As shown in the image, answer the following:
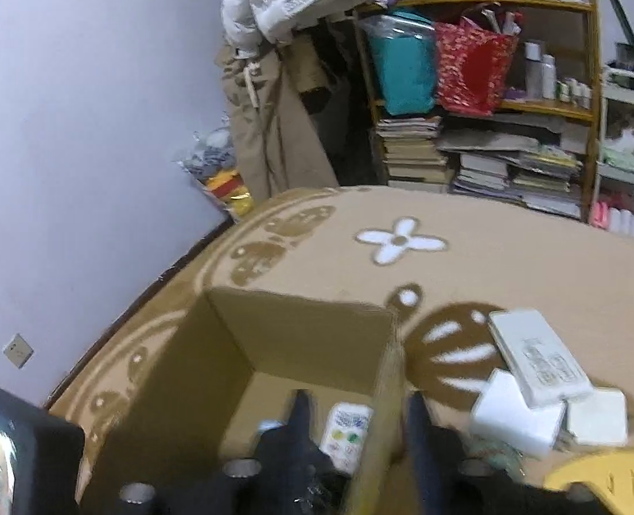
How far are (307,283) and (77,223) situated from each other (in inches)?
37.92

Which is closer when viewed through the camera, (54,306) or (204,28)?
(54,306)

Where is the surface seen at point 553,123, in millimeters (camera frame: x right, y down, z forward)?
(667, -424, 818)

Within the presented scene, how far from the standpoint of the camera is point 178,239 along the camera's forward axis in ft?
4.138

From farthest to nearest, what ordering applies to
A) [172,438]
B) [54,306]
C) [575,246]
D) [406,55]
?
1. [54,306]
2. [406,55]
3. [575,246]
4. [172,438]

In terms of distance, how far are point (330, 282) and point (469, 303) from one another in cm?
15.0

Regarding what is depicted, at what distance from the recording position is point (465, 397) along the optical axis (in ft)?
0.792

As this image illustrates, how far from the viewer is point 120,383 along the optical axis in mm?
367

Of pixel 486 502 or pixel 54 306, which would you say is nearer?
pixel 486 502

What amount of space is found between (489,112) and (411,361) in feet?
2.642

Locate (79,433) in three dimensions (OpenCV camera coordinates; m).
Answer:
(-0.094, 0.062, 0.101)

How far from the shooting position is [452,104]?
2.745 ft

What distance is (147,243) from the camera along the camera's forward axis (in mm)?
1166

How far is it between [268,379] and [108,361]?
0.267m

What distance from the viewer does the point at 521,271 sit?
1.067 feet

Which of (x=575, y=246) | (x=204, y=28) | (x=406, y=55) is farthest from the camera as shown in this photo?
(x=204, y=28)

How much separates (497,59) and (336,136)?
62.4cm

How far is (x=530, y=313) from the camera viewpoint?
0.264 meters

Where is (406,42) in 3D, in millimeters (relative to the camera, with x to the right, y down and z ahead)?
(216, -587, 806)

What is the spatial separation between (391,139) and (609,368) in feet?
3.199

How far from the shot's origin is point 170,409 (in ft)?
0.695

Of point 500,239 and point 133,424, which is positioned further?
point 500,239

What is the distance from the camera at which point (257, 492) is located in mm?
65
